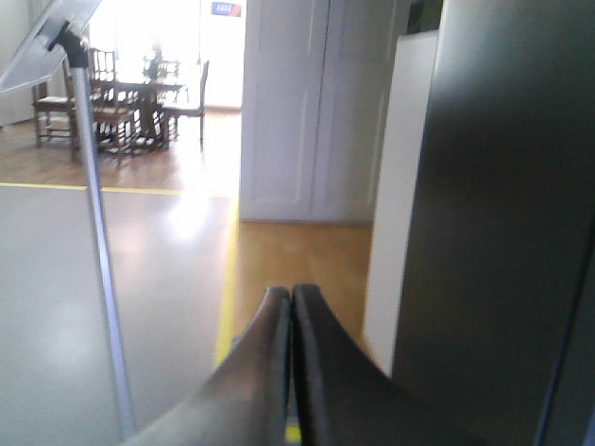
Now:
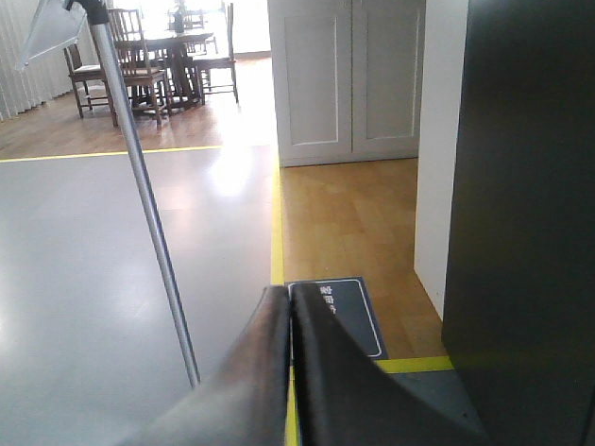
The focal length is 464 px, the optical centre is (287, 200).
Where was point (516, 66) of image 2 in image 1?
[469, 152]
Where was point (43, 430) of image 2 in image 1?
out of view
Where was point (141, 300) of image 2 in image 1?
[77, 344]
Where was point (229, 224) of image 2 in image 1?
[180, 272]
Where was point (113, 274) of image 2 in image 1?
[51, 314]
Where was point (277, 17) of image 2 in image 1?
[252, 78]
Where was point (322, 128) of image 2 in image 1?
[284, 186]
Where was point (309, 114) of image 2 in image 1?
[272, 172]
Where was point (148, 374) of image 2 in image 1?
[76, 426]
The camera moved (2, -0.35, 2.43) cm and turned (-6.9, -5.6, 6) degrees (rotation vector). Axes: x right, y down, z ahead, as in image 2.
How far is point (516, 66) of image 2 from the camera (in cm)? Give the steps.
In image 1: (469, 152)
Lens distortion: small
Corrected for the turn = (469, 152) rotated by (6.9, 5.6, -6) degrees = (519, 68)
Disparity in x = 519 - 516 = 3 px, too small to triangulate
Estimated depth ≈ 82.6 cm
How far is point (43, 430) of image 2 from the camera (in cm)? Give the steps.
In image 1: out of view, so can't triangulate
Estimated depth ≈ 120.1 cm
